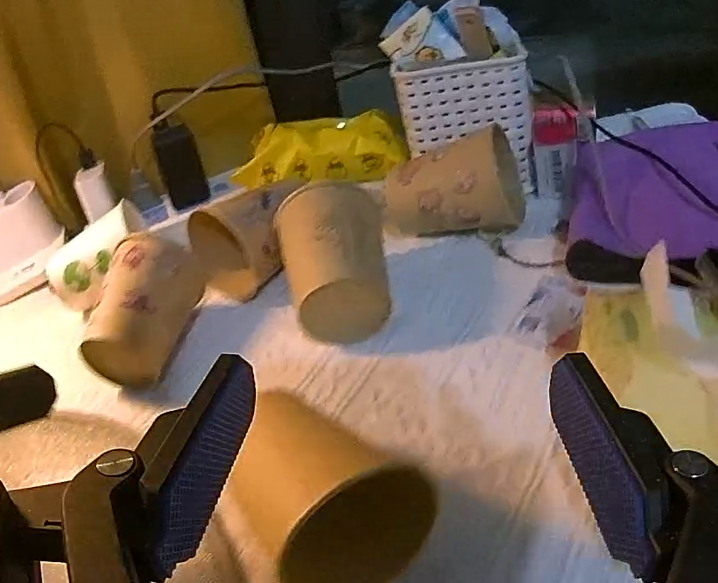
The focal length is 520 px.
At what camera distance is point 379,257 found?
29.6 centimetres

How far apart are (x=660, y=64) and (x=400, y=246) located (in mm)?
495

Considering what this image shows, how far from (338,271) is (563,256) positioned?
0.151 meters

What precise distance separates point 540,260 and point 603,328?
0.393 ft

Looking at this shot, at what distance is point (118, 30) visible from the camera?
36.8 cm

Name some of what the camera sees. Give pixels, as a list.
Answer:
- plain brown paper cup (338, 500)

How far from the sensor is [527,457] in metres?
0.216

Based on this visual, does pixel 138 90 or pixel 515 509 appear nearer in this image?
pixel 515 509

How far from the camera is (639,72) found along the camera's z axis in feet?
1.831

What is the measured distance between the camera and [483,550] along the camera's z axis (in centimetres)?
18.7

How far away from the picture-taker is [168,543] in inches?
2.84

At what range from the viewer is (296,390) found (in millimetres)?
284

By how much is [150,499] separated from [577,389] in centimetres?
8.3

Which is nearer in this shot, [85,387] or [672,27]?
[85,387]

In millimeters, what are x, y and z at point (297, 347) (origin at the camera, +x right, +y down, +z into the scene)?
(-38, 35, 310)

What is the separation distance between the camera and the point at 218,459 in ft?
0.317

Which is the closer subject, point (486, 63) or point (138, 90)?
point (486, 63)

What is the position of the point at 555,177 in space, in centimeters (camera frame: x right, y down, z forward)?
(14.8, -8.4, 36.0)
